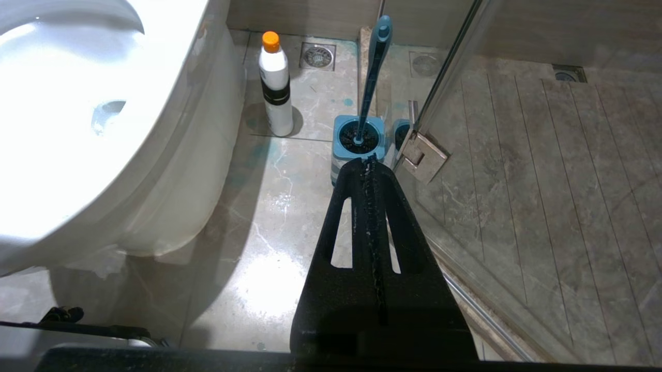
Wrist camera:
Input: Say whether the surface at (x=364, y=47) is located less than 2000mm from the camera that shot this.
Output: yep
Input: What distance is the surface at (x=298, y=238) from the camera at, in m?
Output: That's 0.740m.
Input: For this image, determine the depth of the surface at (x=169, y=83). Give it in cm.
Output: Somewhere near 39.6cm.
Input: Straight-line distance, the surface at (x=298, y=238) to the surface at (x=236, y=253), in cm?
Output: Best guess: 13.8cm.
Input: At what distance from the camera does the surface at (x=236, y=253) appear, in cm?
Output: The depth is 71.9cm.
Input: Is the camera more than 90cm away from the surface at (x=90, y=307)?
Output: nope
